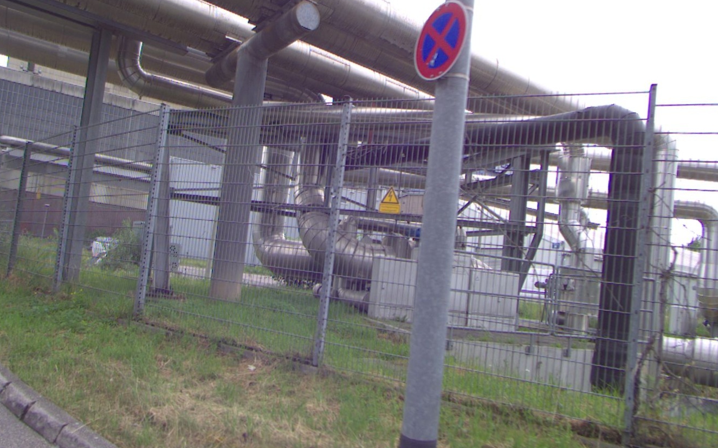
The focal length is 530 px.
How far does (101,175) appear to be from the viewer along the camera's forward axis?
278 inches

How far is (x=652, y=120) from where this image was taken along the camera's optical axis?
414 centimetres

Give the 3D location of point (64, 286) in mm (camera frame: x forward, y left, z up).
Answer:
(7597, 4359, -892)

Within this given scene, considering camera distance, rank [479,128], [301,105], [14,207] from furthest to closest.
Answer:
[14,207]
[301,105]
[479,128]

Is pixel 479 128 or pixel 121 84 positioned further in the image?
pixel 121 84

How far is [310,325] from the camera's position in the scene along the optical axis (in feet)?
24.3

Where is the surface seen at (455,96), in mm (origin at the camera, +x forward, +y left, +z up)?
(2913, -513, 654)

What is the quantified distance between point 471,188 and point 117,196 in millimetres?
4653

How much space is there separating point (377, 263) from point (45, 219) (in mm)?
5772

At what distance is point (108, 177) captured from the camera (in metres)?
6.90

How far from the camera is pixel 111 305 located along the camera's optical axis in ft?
21.5

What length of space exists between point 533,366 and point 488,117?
5.02 metres

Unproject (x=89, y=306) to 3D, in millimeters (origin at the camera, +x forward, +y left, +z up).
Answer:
(6769, 3551, -1044)

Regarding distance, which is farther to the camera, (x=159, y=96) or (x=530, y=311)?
(x=530, y=311)

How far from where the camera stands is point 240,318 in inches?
269

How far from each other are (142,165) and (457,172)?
469 cm

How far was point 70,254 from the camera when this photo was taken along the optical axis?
9.17 m

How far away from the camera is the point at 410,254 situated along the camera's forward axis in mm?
11805

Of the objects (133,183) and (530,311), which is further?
(530,311)

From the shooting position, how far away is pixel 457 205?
2.90 metres

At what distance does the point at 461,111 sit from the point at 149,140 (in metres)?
4.63

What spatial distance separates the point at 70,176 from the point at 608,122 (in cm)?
716

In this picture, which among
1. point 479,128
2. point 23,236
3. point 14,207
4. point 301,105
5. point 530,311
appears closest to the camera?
point 479,128
